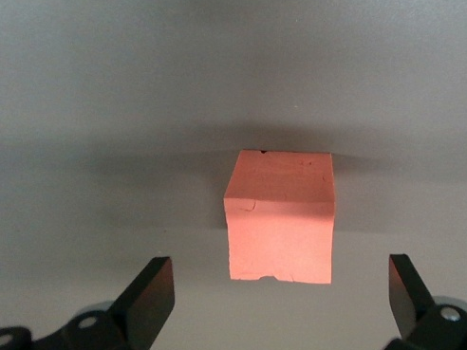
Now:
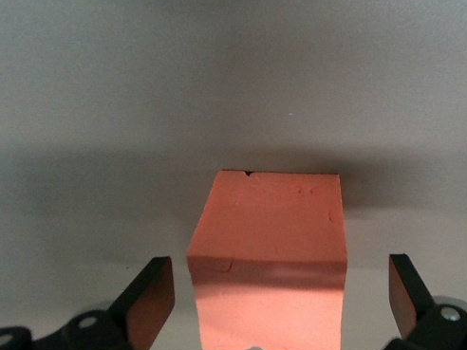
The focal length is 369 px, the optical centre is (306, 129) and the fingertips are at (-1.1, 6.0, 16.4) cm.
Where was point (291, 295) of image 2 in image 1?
[295, 230]
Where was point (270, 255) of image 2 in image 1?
[282, 199]
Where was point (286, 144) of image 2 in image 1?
[292, 129]
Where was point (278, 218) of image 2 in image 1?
[287, 179]
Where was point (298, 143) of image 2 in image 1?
[302, 128]
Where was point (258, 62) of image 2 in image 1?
[271, 65]
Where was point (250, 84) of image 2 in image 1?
[264, 83]
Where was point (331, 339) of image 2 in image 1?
[324, 266]
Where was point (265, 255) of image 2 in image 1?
[278, 199]
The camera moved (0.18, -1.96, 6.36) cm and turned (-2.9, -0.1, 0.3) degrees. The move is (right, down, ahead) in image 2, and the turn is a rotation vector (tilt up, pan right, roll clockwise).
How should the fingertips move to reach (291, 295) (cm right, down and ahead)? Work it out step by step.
In image 1: (295, 230)
Lens distortion: small
With the camera's turn undone = (295, 230) rotated by (2.9, 0.1, -0.3) degrees = (296, 210)
Parallax in y = 210 - 295 = -85 px
Pixels from centre = 210 - 129 = 81 px
Depth = (focal length * move down - pixels from centre * move ahead) / parallax = (369 * (-1.96) - 81 * 6.36) / (-85) = (-723.24 - 515.16) / (-85) = -1238.4 / (-85) = 14.6 cm
Right of the camera = (x - centre x) * depth / focal length = (291 - 306) * 14.6 / 369 = -0.6 cm
Down from the camera = (y - centre y) * depth / focal length = (295 - 129) * 14.6 / 369 = 6.6 cm
Offset = (right, down, depth) - fingertips = (-0.6, 6.6, 14.6) - (-1.1, 6.0, 16.4) = (0.5, 0.6, -1.8) cm
Between the fingers? yes
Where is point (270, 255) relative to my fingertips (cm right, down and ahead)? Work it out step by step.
In image 1: (282, 199)
Lens distortion: small
With the camera's turn undone = (282, 199) rotated by (2.9, 0.1, -0.3) degrees = (283, 180)
Parallax in y = 180 - 255 = -75 px
Pixels from centre = 180 - 129 = 51 px
Depth = (focal length * move down - pixels from centre * move ahead) / parallax = (369 * (-1.96) - 51 * 6.36) / (-75) = (-723.24 - 324.36) / (-75) = -1047.6 / (-75) = 14.0 cm
Right of the camera = (x - centre x) * depth / focal length = (270 - 306) * 14.0 / 369 = -1.4 cm
Down from the camera = (y - centre y) * depth / focal length = (255 - 129) * 14.0 / 369 = 4.8 cm
Offset = (right, down, depth) - fingertips = (-1.4, 4.8, 14.0) - (-1.1, 6.0, 16.4) = (-0.3, -1.2, -2.4) cm
Between the fingers? maybe
